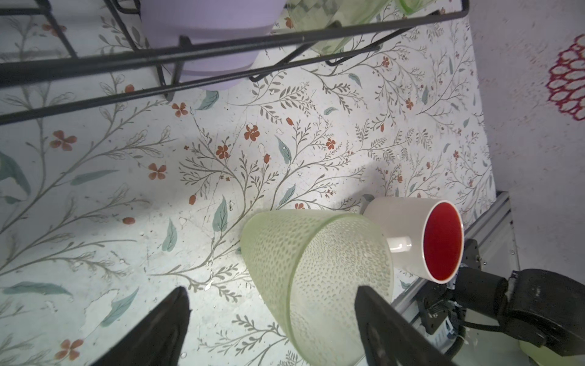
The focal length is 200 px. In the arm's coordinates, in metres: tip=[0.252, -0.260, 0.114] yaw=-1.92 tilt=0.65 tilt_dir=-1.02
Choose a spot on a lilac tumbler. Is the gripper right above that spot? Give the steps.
Lilac tumbler: pixel (210, 20)
Where the gripper would land: (222, 241)
Error right in the picture ≈ -0.026 m
Error up in the picture ≈ 0.126 m
Picture right, in the arm's axes = (cos(yaw), sin(yaw)) = (cos(-1.92), sin(-1.92)) = (-0.342, -0.940)
Picture up, in the arm's axes = (-sin(yaw), cos(yaw)) = (0.940, -0.342)
Move = error right × picture right + error up × picture up = -0.026 × (-0.342, -0.940) + 0.126 × (0.940, -0.342) = (0.127, -0.019) m
Goal = tip + move = (0.252, -0.260) + (0.127, -0.019) = (0.379, -0.279) m
Distance to move = √(0.127² + (-0.019)²) = 0.128 m
Lined up (within 0.02 m)? 0.128 ≥ 0.02, so no
